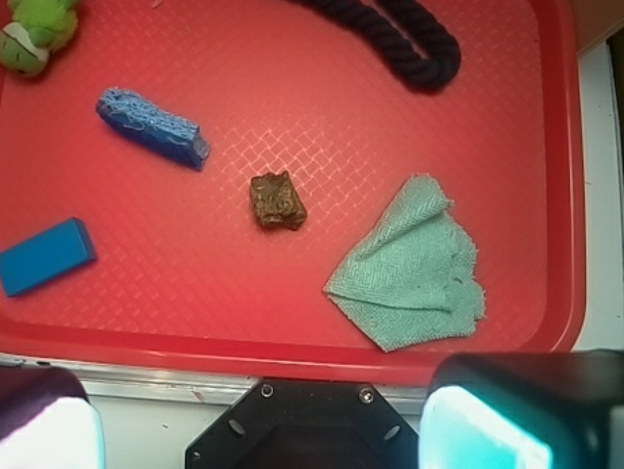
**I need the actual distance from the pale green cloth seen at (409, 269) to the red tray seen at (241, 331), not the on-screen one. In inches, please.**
5.0 inches

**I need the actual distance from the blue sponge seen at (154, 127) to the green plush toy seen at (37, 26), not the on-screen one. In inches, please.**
4.8 inches

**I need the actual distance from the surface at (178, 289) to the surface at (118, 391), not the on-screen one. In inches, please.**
3.4 inches

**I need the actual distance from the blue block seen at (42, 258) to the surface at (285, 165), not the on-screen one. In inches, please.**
7.5 inches

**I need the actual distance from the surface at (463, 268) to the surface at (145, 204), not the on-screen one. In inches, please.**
9.3 inches

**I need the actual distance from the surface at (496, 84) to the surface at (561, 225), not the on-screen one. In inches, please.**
4.7 inches

